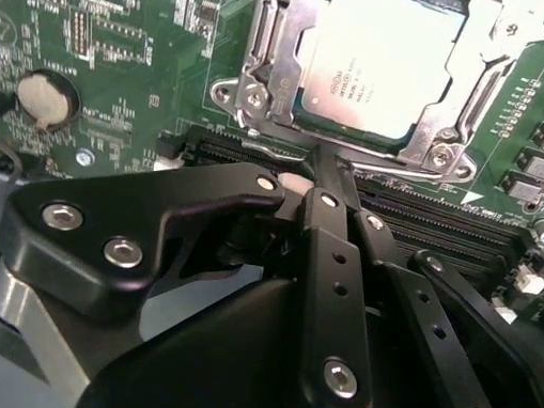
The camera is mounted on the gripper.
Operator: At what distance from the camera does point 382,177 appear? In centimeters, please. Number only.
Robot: 16.7
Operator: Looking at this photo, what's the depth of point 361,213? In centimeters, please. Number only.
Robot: 12.3
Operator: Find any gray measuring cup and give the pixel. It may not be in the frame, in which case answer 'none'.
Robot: none
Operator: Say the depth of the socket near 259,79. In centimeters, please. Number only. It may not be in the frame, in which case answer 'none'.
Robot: 14.7
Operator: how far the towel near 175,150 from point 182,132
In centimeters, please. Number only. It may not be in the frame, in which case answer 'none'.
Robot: none
